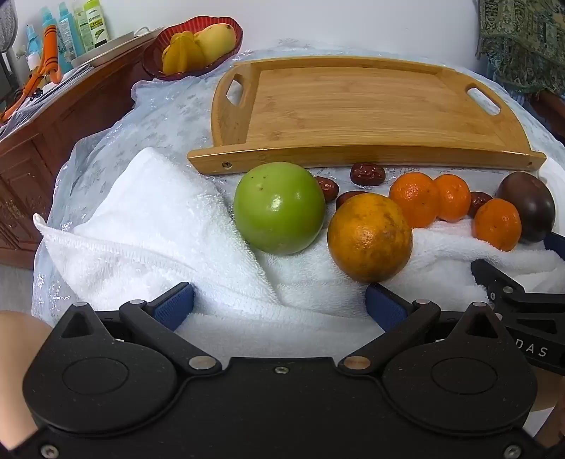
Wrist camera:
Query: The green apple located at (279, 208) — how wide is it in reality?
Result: 5.6 centimetres.
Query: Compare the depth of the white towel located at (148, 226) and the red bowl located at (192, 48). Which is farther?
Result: The red bowl.
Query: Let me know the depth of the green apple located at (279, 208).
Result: 14.3 centimetres.
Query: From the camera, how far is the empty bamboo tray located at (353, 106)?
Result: 26.8 centimetres.
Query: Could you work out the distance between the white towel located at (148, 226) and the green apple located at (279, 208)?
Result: 9.6 centimetres.
